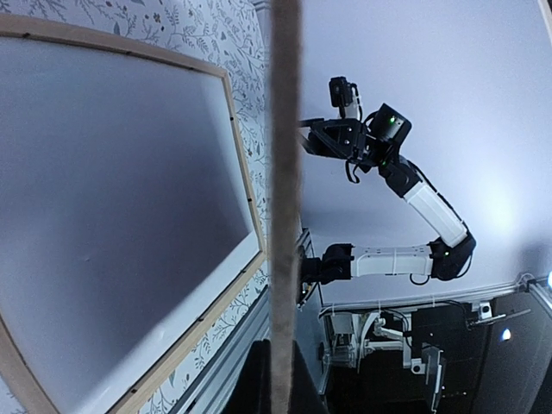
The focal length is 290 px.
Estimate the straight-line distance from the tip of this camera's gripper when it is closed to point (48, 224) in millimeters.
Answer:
187

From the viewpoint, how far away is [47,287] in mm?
164

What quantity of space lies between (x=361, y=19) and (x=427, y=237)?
67.0cm

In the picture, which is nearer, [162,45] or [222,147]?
[162,45]

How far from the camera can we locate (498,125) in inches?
25.90

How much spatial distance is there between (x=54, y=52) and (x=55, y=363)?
9.81 inches

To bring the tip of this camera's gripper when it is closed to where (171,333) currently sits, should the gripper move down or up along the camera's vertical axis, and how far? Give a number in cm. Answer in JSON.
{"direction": "down", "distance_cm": 8.4}

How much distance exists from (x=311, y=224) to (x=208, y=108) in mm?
571

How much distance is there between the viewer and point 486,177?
0.70 m

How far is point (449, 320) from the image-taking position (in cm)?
80.3

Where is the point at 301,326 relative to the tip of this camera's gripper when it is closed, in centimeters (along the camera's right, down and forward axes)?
(7.3, 27.2, 63.0)

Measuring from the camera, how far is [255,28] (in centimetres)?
71.6

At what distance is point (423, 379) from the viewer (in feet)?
2.54

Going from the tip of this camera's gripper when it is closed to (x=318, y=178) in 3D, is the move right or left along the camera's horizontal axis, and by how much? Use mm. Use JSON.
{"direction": "right", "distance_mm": 132}

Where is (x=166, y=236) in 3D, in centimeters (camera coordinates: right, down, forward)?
(-11.4, 3.6, 29.7)

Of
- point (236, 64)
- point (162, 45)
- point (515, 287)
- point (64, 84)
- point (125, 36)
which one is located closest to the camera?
point (64, 84)

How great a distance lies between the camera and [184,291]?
310 millimetres

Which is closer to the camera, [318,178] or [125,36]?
[125,36]

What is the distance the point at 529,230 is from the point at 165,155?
1.01 meters

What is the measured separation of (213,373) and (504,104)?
95.5 centimetres

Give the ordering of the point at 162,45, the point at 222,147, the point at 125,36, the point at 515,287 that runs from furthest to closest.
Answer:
the point at 515,287, the point at 222,147, the point at 162,45, the point at 125,36

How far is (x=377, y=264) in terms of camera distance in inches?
24.75

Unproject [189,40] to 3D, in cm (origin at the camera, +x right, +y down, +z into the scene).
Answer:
(-13.4, -25.8, 40.6)

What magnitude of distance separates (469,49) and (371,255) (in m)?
0.65

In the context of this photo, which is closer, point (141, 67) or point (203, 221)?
point (141, 67)

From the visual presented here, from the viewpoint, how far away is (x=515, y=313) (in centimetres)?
67.8

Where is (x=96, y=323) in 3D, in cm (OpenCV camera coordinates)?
(-14.5, 9.9, 19.6)
